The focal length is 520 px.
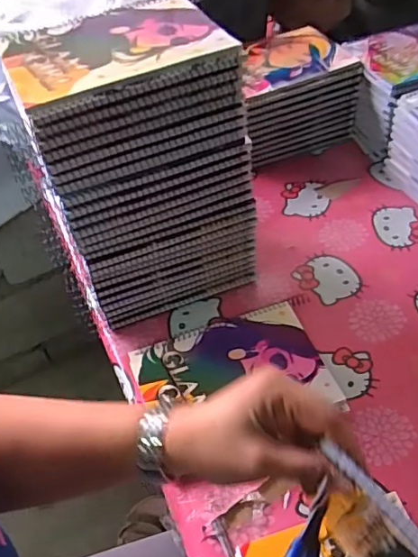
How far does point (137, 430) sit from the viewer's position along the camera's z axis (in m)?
0.333

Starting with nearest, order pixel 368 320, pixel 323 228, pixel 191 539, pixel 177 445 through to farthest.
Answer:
pixel 177 445 → pixel 191 539 → pixel 368 320 → pixel 323 228

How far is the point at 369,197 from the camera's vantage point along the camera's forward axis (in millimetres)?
761

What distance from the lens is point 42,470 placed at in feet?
1.106

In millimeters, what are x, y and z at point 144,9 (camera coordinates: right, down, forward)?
(-63, -263, 557)

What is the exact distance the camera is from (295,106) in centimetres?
80.9

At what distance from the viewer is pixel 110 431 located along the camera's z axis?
1.101 ft

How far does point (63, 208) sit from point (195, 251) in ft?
0.517

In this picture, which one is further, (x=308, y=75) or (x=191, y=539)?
(x=308, y=75)

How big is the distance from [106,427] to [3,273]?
98.7 centimetres

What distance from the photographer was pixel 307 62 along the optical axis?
0.819m

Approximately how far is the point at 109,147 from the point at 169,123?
6.0 cm

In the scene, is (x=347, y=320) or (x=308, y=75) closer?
(x=347, y=320)

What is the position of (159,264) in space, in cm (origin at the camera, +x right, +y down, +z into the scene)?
(-5.5, -1.2, 59.4)

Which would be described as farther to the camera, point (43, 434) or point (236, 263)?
point (236, 263)

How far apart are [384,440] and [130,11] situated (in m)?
0.504

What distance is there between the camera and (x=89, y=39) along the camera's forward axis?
0.518m

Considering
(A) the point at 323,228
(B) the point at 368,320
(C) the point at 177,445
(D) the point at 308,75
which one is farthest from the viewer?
(D) the point at 308,75

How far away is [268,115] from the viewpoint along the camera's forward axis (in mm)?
793

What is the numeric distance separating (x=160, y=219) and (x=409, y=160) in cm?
39.4

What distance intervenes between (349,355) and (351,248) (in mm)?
177

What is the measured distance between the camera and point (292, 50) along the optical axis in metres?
0.848

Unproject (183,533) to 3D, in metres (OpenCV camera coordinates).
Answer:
(-0.024, 0.241, 0.458)
